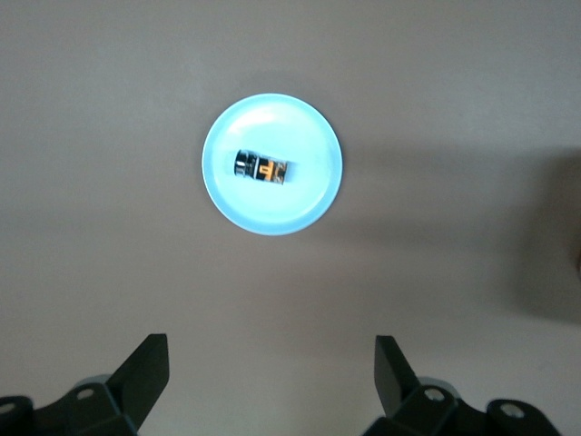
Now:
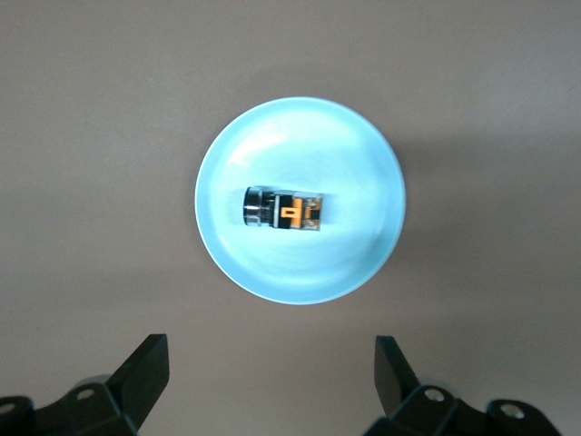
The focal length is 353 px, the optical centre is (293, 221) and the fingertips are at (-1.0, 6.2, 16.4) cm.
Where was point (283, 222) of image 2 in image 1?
[260, 176]
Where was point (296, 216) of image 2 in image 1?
[268, 173]
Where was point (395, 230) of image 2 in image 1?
[333, 193]
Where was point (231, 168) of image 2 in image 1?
[229, 135]
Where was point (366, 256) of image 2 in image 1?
[311, 207]
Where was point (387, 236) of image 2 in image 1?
[327, 197]
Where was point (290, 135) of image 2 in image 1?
[273, 119]
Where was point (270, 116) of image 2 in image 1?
[261, 104]
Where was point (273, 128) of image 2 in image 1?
[262, 112]
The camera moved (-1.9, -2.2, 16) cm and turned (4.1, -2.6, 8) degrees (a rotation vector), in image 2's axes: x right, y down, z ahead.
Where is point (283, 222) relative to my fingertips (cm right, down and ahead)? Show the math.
Same point in image 1: (260, 176)
Lens distortion: small, but the point shifts too little to triangulate reliably
Estimated depth ≈ 29.6 cm
Right of the camera = (x - centre x) · depth / focal length = (283 - 293) · 29.6 / 353 = -0.8 cm
Down from the camera = (y - centre y) · depth / focal length = (222 - 221) · 29.6 / 353 = 0.1 cm
Offset = (right, down, depth) - fingertips = (-0.8, 0.1, 29.6) - (-1.0, 6.2, 16.4) = (0.2, -6.1, 13.2) cm
Is that point where the fingertips would close? no
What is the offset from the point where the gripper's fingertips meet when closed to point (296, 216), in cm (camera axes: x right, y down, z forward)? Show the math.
Same point in image 1: (268, 173)
Lens distortion: small
With the camera's turn undone = (268, 173) rotated by (-4.1, 2.6, -8) degrees = (280, 201)
Parallax in x = 280 - 296 = -16 px
Pixels from centre = 280 - 293 = -13 px
Depth = (focal length · move right - pixels from centre · move ahead) / parallax = (353 · (-1.9) - (-13) · 16) / (-16) = (-670.7 - (-208)) / (-16) = -462.7 / (-16) = 28.9 cm
Right of the camera = (x - centre x) · depth / focal length = (296 - 293) · 28.9 / 353 = 0.2 cm
Down from the camera = (y - centre y) · depth / focal length = (216 - 221) · 28.9 / 353 = -0.4 cm
Offset = (right, down, depth) - fingertips = (0.2, -0.4, 28.9) - (-1.0, 6.2, 16.4) = (1.2, -6.6, 12.5) cm
Is that point where the fingertips would close? no
